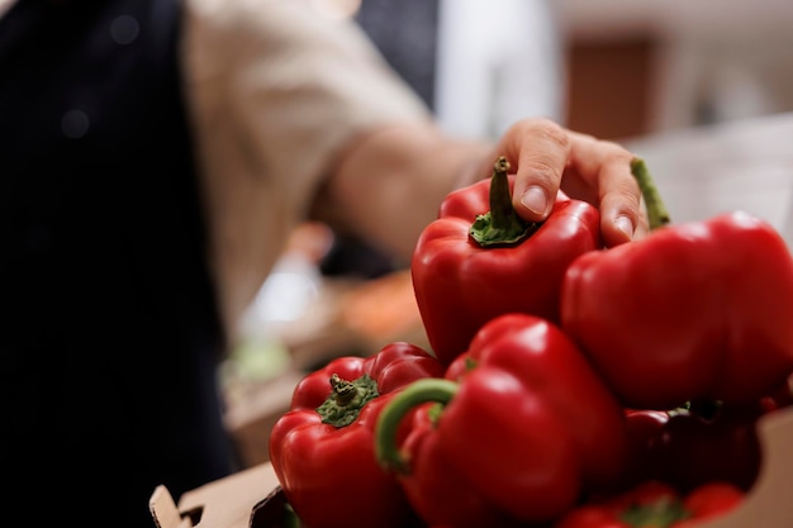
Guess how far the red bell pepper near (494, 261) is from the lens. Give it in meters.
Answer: About 0.588 meters
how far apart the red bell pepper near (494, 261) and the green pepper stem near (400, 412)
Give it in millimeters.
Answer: About 92 millimeters
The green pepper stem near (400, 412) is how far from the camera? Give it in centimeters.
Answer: About 53.2 centimeters
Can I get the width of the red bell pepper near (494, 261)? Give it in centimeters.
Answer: About 8.8 centimeters
